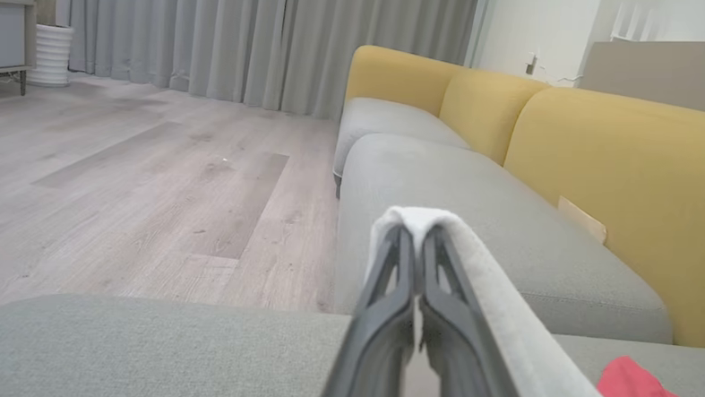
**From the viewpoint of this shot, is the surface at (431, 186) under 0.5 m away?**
No.

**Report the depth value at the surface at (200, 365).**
0.36 m.

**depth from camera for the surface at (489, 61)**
3.03 m.

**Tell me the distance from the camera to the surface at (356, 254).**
0.80 m.

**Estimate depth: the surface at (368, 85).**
2.89 m.

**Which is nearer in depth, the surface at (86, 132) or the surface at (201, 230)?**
The surface at (201, 230).

